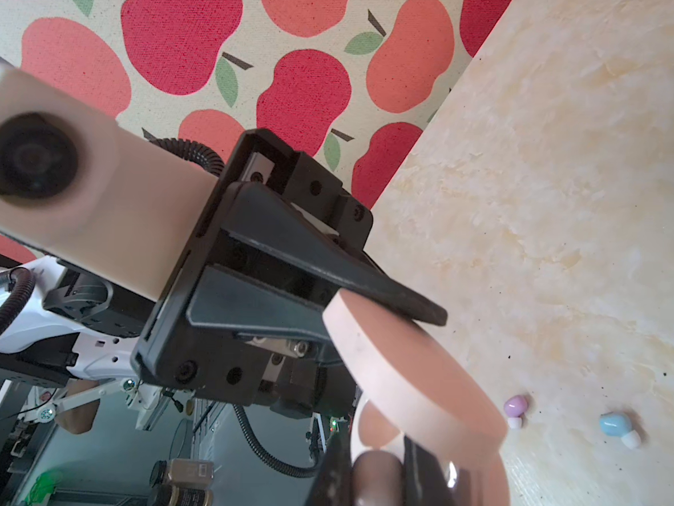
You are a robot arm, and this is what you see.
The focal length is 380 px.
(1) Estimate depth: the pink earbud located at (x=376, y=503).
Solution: 79 mm
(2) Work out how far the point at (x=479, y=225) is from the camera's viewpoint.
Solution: 467 mm
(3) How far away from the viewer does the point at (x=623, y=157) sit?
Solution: 341 mm
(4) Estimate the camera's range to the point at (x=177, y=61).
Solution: 578 mm
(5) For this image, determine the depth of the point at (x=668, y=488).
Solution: 241 mm
